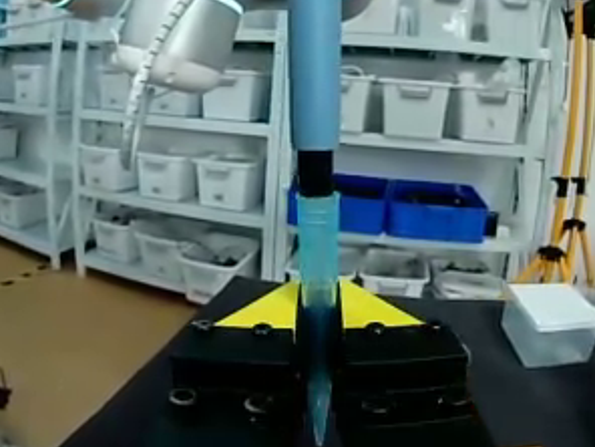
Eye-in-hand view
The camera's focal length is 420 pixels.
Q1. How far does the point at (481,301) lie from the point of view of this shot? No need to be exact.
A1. From where the picture was taken, the point at (481,301) is about 2 feet away.

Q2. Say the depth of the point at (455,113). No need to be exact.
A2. The point at (455,113) lies at roughly 5 feet from the camera.

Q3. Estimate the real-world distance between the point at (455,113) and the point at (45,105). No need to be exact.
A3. Measured point to point, the point at (455,113) and the point at (45,105) are 7 feet apart.

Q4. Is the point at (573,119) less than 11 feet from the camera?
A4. yes

